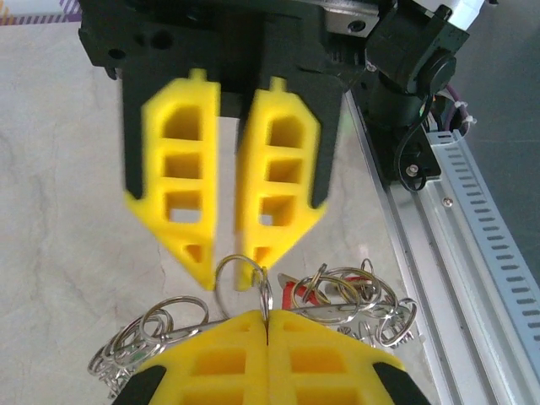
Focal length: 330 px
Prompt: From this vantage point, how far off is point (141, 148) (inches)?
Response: Approximately 3.5 in.

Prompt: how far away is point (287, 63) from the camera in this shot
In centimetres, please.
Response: Approximately 9.4 cm.

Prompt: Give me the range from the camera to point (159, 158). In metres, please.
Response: Approximately 0.091 m.

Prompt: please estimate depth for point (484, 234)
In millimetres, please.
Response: Approximately 349 mm.

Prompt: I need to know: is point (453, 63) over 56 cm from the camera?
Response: No.

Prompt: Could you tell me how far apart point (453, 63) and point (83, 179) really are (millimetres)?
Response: Approximately 416 mm.

